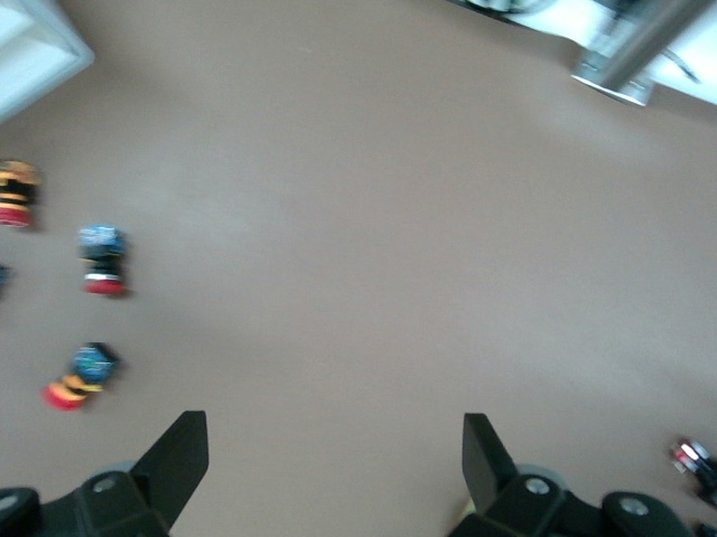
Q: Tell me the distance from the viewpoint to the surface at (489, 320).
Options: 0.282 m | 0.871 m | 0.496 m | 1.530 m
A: 0.496 m
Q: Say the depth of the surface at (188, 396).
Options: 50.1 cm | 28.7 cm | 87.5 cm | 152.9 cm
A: 50.1 cm
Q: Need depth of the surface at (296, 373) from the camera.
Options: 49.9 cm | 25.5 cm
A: 49.9 cm
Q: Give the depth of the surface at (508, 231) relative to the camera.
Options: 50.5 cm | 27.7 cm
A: 50.5 cm
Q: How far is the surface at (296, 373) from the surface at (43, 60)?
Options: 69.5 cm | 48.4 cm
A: 48.4 cm
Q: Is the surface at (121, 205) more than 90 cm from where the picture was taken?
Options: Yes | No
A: No
